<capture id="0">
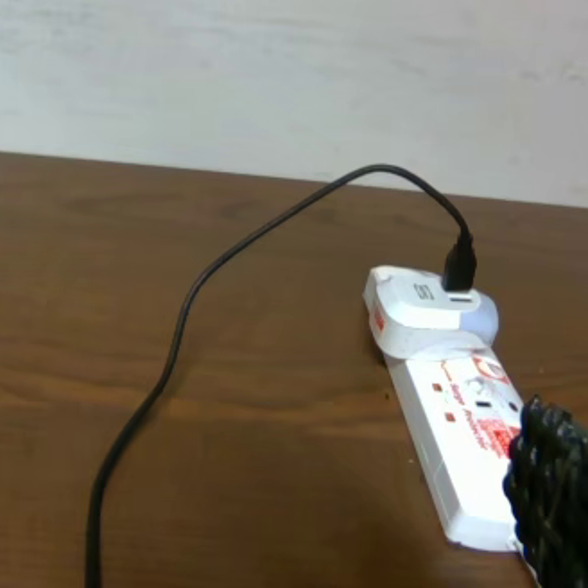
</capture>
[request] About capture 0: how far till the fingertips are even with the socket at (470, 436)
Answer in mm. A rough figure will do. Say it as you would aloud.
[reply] One hundred sixty millimetres.
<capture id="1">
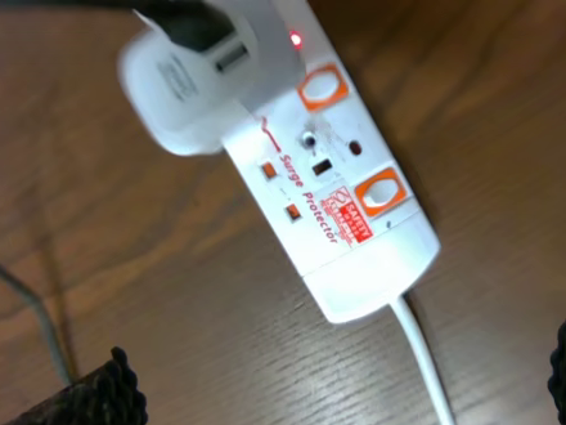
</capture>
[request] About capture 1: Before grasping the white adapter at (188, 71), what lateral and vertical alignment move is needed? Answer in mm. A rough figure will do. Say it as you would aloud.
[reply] Fifty-four millimetres to the left, sixty-one millimetres up.
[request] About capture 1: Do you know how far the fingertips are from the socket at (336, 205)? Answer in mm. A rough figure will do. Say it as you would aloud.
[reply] One hundred eight millimetres.
